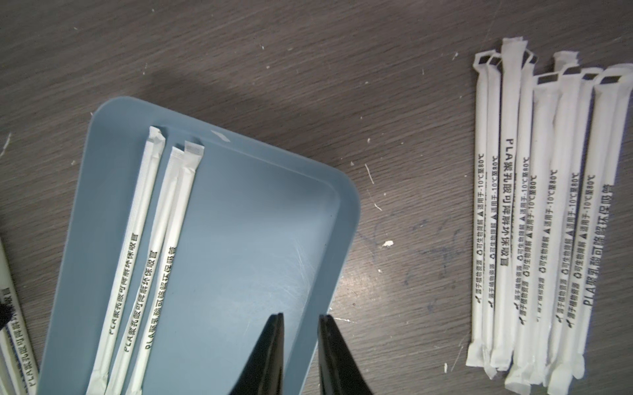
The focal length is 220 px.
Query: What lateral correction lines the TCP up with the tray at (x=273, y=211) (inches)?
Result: left by 1.1
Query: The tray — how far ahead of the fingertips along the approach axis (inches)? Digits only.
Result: 3.7
